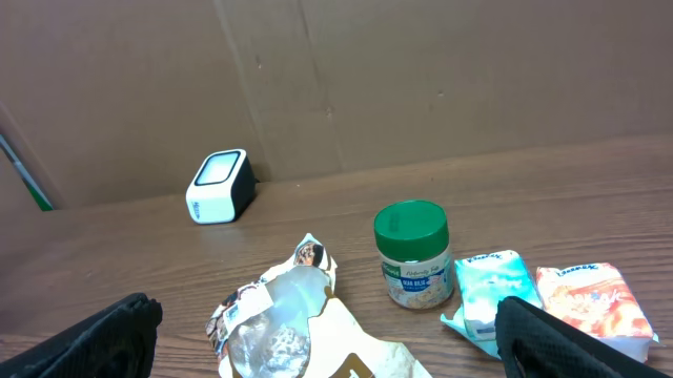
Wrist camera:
the depth at the point at (206, 263)? Tell me briefly. Answer: The scene depth at the point at (206, 263) is 47.8 cm.
Say whether the point at (466, 228) is located less than 20 cm from the camera that shot this. Return a boolean. Answer: false
How far does the camera sit from the point at (609, 208)? Answer in a sentence. Answer: The point at (609, 208) lies at roughly 38.5 cm from the camera.
